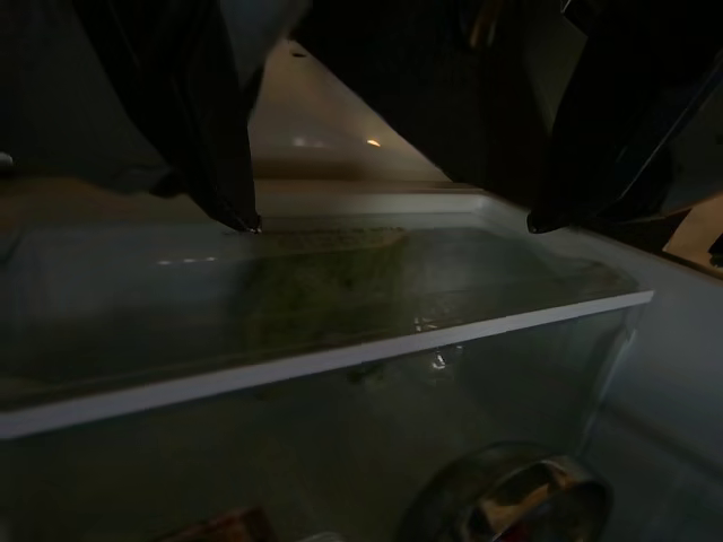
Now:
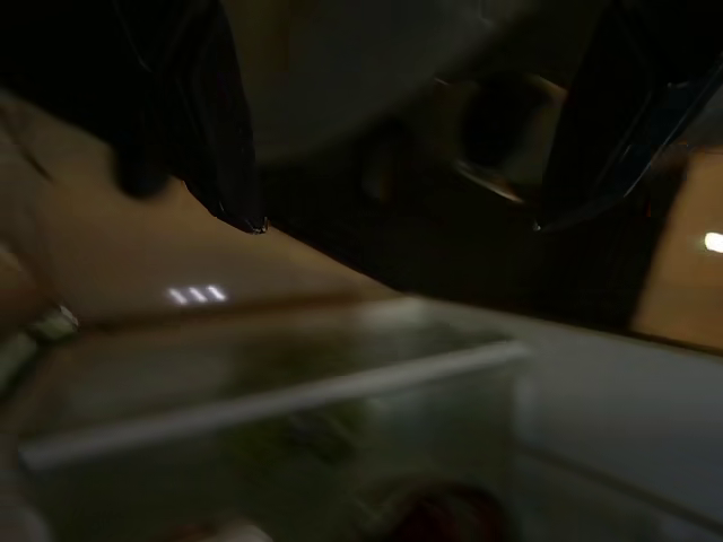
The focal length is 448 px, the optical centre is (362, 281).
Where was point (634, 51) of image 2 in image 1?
on the gripper
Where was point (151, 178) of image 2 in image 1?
out of view
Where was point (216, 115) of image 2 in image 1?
on the gripper
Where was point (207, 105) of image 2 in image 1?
on the gripper
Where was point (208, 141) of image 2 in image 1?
on the gripper
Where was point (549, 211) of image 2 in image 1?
on the gripper
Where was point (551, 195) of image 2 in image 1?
on the gripper
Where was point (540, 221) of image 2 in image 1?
on the gripper
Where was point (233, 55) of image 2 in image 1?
on the gripper
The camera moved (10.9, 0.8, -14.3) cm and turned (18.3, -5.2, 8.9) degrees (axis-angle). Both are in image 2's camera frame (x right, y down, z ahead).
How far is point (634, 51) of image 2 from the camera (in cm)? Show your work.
In image 1: it moves with the camera, so can't triangulate
Estimated depth ≈ 7.3 cm
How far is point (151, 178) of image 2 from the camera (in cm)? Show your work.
In image 1: out of view, so can't triangulate
Estimated depth ≈ 60.3 cm
